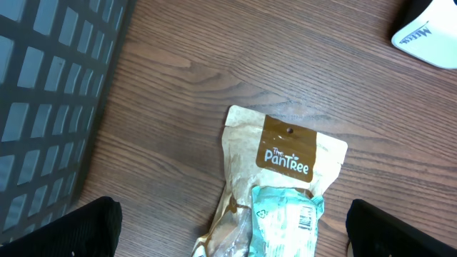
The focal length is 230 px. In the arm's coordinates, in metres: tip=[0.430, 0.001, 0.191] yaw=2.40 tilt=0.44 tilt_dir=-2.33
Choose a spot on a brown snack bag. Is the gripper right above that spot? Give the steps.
Brown snack bag: pixel (280, 155)
Going straight down, the gripper lands at: (226, 156)
Offset right in the picture ≈ 0.060 m
Offset up in the picture ≈ 0.003 m
Picture right, in the arm's axes = (cos(yaw), sin(yaw)) = (cos(2.40), sin(2.40)) = (-0.737, 0.675)
Picture up, in the arm's axes = (-sin(yaw), cos(yaw)) = (-0.675, -0.737)
Move = offset right × picture right + offset up × picture up = 0.060 × (-0.737, 0.675) + 0.003 × (-0.675, -0.737) = (-0.046, 0.038) m
New position = tip + move = (0.430, 0.001) + (-0.046, 0.038) = (0.384, 0.039) m
Length of the move = √((-0.046)² + 0.038²) = 0.060 m
Lined up (within 0.02 m)? 0.060 ≥ 0.02, so no
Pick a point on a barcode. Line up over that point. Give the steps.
Barcode: pixel (305, 222)
Going straight down, the gripper lands at: (226, 156)
Offset right in the picture ≈ 0.081 m
Offset up in the picture ≈ -0.062 m
Picture right, in the arm's axes = (cos(yaw), sin(yaw)) = (cos(2.40), sin(2.40)) = (-0.737, 0.675)
Picture up, in the arm's axes = (-sin(yaw), cos(yaw)) = (-0.675, -0.737)
Move = offset right × picture right + offset up × picture up = 0.081 × (-0.737, 0.675) + (-0.062) × (-0.675, -0.737) = (-0.018, 0.100) m
New position = tip + move = (0.430, 0.001) + (-0.018, 0.100) = (0.412, 0.101) m
Length of the move = √((-0.018)² + 0.100²) = 0.102 m
Lined up before the move (within 0.02 m)? 0.102 ≥ 0.02, so no
